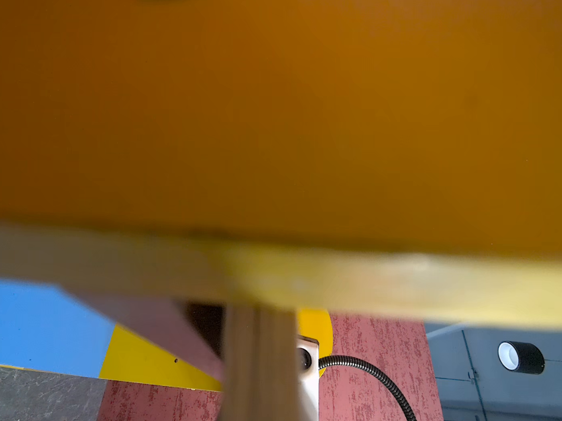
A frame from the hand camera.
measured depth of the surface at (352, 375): 81.4 cm.
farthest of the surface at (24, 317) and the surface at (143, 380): The surface at (143, 380).
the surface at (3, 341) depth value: 25.6 cm.
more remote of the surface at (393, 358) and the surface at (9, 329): The surface at (393, 358).
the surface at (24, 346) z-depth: 28.0 cm.
